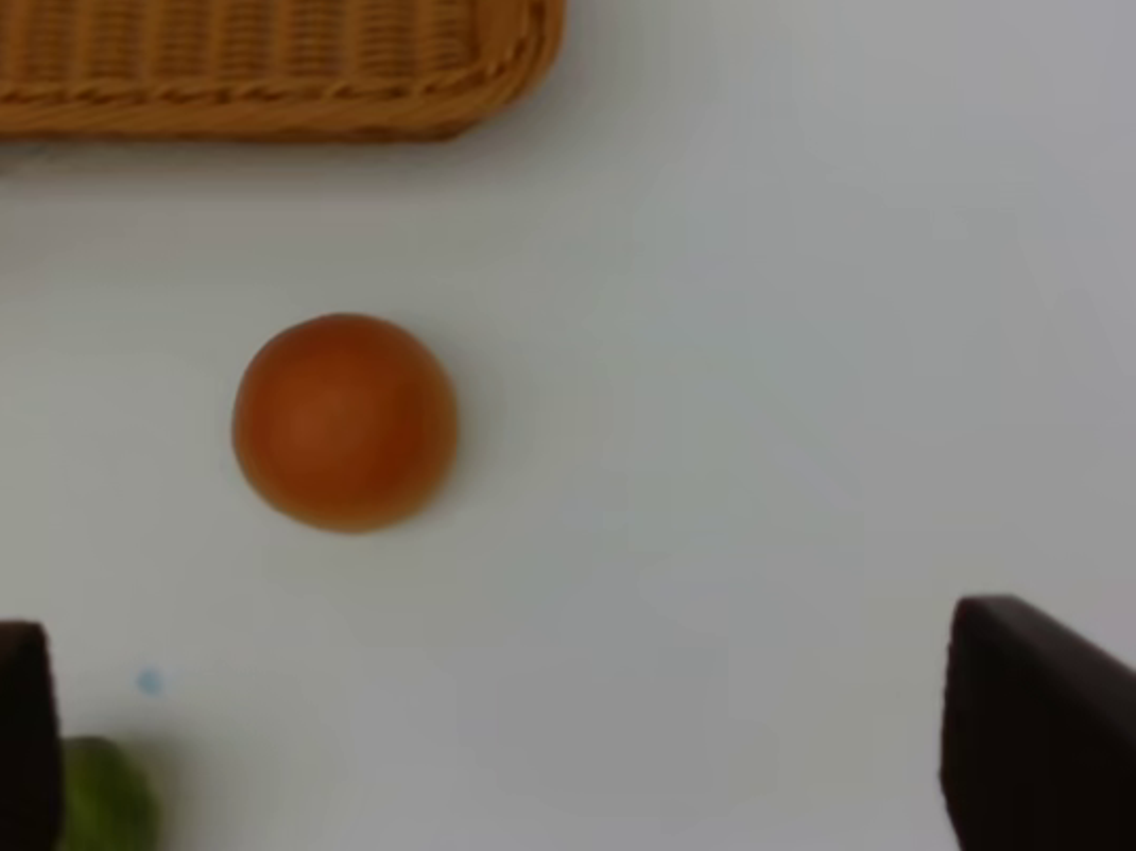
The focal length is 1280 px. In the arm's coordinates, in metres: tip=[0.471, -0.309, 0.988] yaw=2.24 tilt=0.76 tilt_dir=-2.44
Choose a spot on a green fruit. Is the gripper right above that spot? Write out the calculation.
Green fruit: pixel (107, 796)
Where the gripper would land: (501, 793)
Error right in the image ≈ -0.105 m
Error up in the image ≈ 0.000 m
Image right, in the arm's axes = (cos(yaw), sin(yaw)) = (cos(2.24), sin(2.24)) = (-0.620, 0.784)
Image up, in the arm's axes = (-sin(yaw), cos(yaw)) = (-0.784, -0.620)
Move = error right × image right + error up × image up = -0.105 × (-0.620, 0.784) + 0.000 × (-0.784, -0.620) = (0.065, -0.082) m
Target = tip + move = (0.471, -0.309) + (0.065, -0.082) = (0.536, -0.391) m
Distance to move = √(0.065² + (-0.082)²) = 0.105 m
Lined up (within 0.02 m)? 0.105 ≥ 0.02, so no
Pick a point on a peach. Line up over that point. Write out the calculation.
Peach: pixel (345, 423)
Where the gripper would land: (501, 793)
Error right in the image ≈ -0.042 m
Error up in the image ≈ 0.096 m
Image right, in the arm's axes = (cos(yaw), sin(yaw)) = (cos(2.24), sin(2.24)) = (-0.620, 0.784)
Image up, in the arm's axes = (-sin(yaw), cos(yaw)) = (-0.784, -0.620)
Move = error right × image right + error up × image up = -0.042 × (-0.620, 0.784) + 0.096 × (-0.784, -0.620) = (-0.049, -0.092) m
Target = tip + move = (0.471, -0.309) + (-0.049, -0.092) = (0.422, -0.401) m
Distance to move = √((-0.049)² + (-0.092)²) = 0.104 m
Lined up before the move (within 0.02 m)? 0.104 ≥ 0.02, so no
